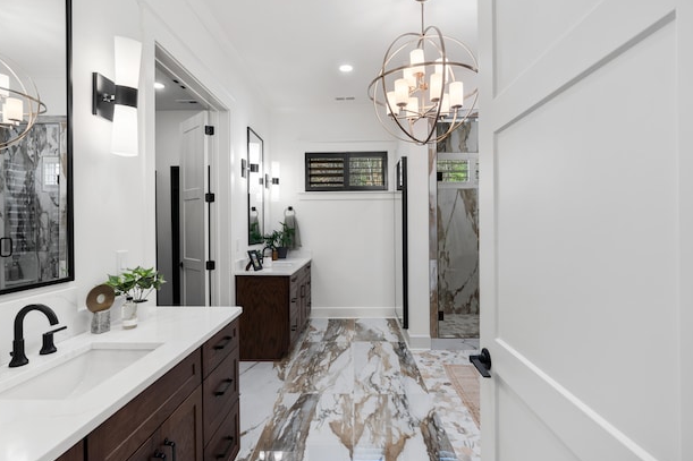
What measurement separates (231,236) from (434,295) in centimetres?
205

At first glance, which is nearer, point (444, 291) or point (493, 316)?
point (493, 316)

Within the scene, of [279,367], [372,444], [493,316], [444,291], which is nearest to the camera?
[493,316]

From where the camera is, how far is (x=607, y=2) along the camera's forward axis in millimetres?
555

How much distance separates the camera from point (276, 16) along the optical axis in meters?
2.61

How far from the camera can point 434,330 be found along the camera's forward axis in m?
3.58

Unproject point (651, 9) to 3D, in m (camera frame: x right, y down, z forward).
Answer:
(0.42, -0.30, 0.48)

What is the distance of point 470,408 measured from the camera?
7.98 feet

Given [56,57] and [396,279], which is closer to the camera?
[56,57]

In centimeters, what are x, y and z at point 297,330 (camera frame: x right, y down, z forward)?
(-51, 105, 370)

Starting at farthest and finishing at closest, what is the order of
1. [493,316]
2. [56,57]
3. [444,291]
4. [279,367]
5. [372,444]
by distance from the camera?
[444,291] > [279,367] > [372,444] > [56,57] > [493,316]

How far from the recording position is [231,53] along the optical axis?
10.0ft

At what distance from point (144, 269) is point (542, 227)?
1.79 meters

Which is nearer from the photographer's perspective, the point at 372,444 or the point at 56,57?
the point at 56,57

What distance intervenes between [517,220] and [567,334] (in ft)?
1.00

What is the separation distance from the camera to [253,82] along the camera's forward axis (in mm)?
3746

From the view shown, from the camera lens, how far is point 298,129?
4.72 metres

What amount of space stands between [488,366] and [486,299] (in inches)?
7.8

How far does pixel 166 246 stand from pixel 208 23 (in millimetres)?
2562

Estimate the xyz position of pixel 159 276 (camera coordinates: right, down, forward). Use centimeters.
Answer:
(-92, 23, 173)

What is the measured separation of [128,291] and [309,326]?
9.79 feet

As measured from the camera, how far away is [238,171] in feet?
10.9

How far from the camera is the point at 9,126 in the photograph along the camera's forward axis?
3.72 ft
